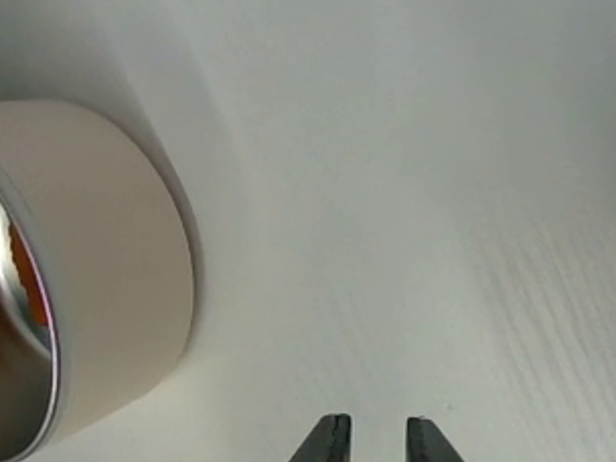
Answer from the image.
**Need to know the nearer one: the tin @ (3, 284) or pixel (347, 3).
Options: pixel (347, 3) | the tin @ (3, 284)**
pixel (347, 3)

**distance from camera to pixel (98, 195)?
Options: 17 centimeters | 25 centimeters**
25 centimeters

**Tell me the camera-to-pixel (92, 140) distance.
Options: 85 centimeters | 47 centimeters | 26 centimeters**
26 centimeters

